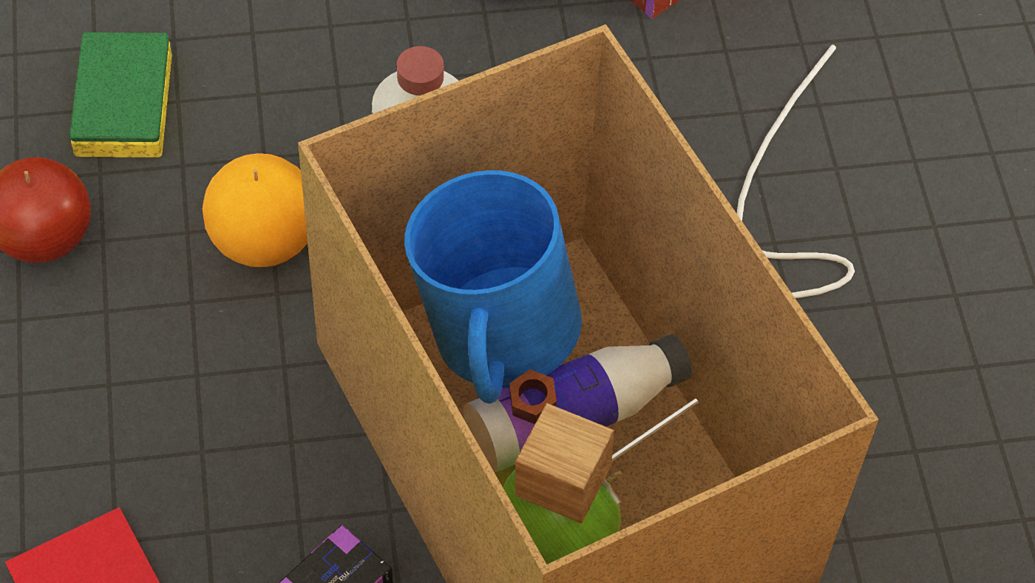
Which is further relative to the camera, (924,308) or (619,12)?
(619,12)

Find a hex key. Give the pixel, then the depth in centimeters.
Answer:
(605,482), 118.4 centimeters

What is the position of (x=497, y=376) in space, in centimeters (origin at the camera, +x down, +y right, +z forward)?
(4.9, -1.2, 119.2)

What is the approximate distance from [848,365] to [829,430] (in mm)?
227

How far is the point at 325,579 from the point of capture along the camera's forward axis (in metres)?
1.228

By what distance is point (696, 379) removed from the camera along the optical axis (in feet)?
4.289

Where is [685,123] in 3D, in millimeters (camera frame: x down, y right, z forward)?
(-120, 120, 1467)

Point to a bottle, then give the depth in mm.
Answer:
(583, 393), 1216 mm

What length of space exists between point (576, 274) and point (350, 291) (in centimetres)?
23.7

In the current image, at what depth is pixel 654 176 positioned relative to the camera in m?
1.239

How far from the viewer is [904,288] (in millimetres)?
1397

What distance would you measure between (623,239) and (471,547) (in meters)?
0.263

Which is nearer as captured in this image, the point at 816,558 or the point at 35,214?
the point at 816,558

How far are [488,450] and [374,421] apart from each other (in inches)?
4.03

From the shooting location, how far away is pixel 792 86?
1.489 metres

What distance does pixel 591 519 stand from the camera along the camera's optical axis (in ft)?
3.841

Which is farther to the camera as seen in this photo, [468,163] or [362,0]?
[362,0]

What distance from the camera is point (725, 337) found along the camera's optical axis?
4.048 feet

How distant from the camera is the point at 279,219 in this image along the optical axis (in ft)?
4.396
